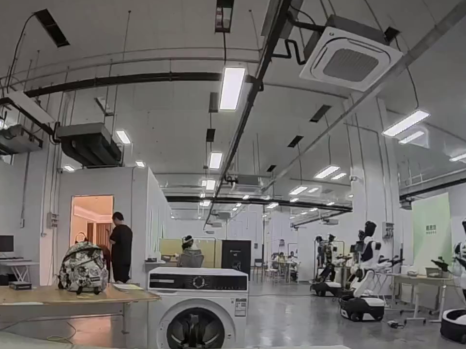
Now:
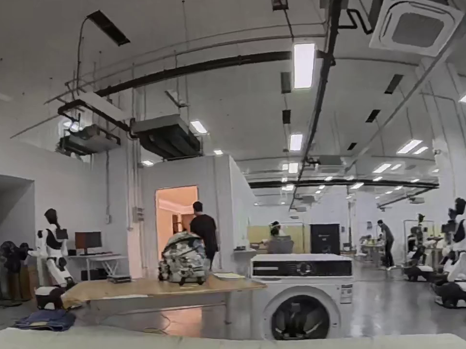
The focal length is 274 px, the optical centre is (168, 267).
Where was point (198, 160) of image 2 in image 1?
[117, 170]
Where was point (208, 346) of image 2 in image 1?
out of view
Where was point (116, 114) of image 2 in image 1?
[41, 116]
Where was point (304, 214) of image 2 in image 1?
[219, 229]
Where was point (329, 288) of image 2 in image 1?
[224, 301]
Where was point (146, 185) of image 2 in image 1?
[63, 191]
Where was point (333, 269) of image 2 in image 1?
[229, 284]
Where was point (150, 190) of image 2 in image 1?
[67, 196]
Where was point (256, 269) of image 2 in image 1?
[153, 281]
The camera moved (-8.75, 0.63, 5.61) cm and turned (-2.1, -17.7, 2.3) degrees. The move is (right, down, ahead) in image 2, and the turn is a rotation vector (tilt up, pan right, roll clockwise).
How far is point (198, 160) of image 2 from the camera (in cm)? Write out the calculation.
In image 1: (117, 170)
Lens distortion: too large to triangulate
Depth ≈ 608.9 cm
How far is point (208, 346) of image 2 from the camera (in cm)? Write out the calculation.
In image 1: out of view, so can't triangulate
Depth ≈ 96.6 cm
